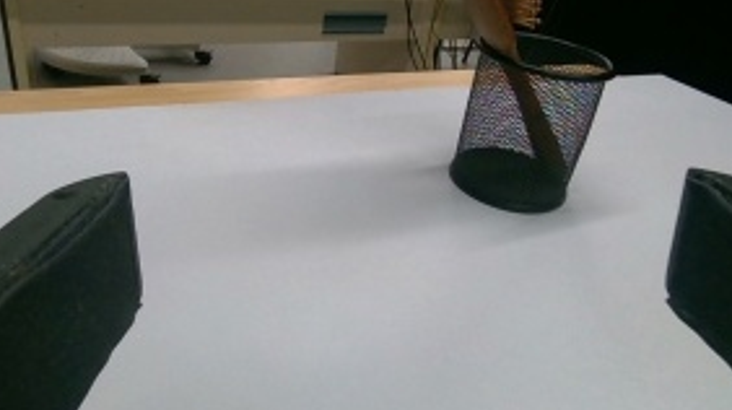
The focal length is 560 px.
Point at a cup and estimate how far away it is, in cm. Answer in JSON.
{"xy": [536, 97], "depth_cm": 33.3}
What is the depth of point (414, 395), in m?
0.228
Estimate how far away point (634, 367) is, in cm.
25.9
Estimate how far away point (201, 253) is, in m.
0.290
